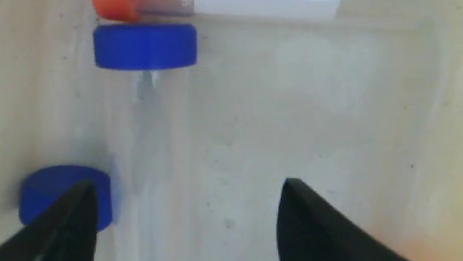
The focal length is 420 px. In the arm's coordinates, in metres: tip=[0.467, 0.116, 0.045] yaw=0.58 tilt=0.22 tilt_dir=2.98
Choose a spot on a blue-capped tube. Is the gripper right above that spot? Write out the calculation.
Blue-capped tube: pixel (146, 109)
Going straight down, the gripper lands at: (205, 157)
Error right in the picture ≈ -0.024 m
Error up in the picture ≈ 0.018 m
Picture right, in the arm's axes = (cos(yaw), sin(yaw)) = (cos(0.58), sin(0.58)) = (0.836, 0.548)
Picture up, in the arm's axes = (-sin(yaw), cos(yaw)) = (-0.548, 0.836)
Move = error right × picture right + error up × picture up = -0.024 × (0.836, 0.548) + 0.018 × (-0.548, 0.836) = (-0.030, 0.002) m
Goal = tip + move = (0.467, 0.116) + (-0.030, 0.002) = (0.437, 0.118) m
Distance to move = √((-0.030)² + 0.002²) = 0.030 m
Lined up (within 0.02 m)? 0.030 ≥ 0.02, so no
